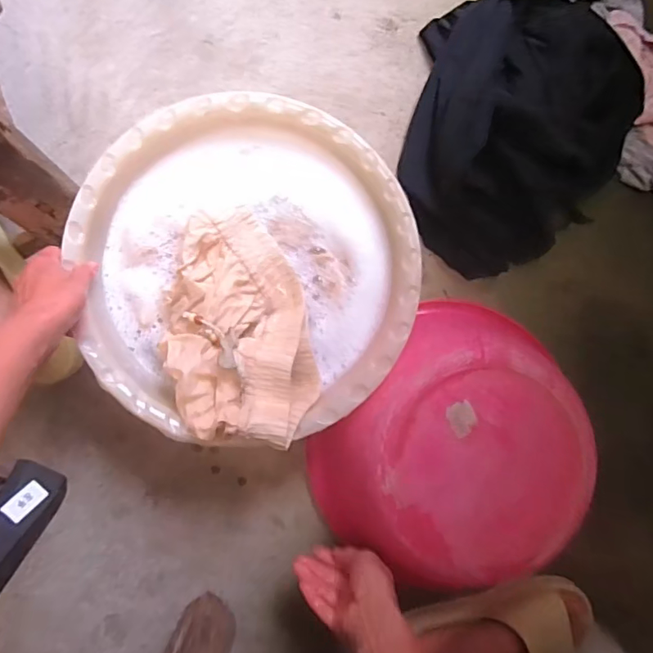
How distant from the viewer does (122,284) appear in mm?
540

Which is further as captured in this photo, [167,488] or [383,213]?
[167,488]

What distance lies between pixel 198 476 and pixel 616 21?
31.76 inches

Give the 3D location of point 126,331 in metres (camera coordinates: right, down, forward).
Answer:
(-0.219, 0.005, 0.543)

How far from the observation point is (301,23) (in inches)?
25.81

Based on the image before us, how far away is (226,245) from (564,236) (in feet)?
1.467

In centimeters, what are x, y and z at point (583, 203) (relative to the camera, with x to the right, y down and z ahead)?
(33.8, -16.3, 67.2)

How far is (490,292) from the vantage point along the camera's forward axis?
673 mm

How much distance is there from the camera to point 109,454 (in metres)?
0.609

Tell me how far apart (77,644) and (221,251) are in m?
0.489

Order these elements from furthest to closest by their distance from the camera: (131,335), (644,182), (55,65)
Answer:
(644,182)
(55,65)
(131,335)

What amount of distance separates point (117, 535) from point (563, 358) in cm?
61.7

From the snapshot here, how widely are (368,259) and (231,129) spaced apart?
204mm

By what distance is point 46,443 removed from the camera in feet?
1.950

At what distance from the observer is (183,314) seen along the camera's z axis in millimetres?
521

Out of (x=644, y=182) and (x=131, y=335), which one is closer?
(x=131, y=335)

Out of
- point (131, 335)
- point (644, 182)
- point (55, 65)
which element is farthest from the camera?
point (644, 182)

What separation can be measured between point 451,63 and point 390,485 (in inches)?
20.49

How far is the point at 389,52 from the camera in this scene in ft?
2.204

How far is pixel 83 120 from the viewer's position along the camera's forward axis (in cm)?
61.1

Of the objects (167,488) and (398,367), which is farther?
(167,488)

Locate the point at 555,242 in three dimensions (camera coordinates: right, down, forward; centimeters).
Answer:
(29.2, -10.8, 65.4)

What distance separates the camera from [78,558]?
0.602 metres
